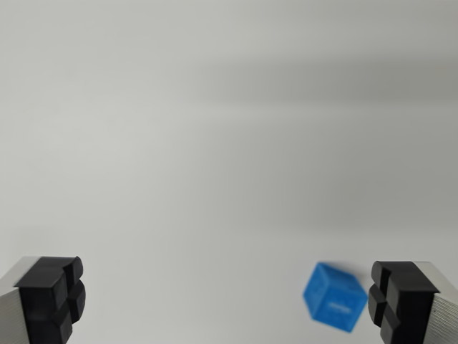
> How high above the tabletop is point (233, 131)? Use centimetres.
Relative to the tabletop, the height of point (233, 131) is 0.0 centimetres.
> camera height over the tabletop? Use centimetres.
The camera is 43.8 centimetres above the tabletop.
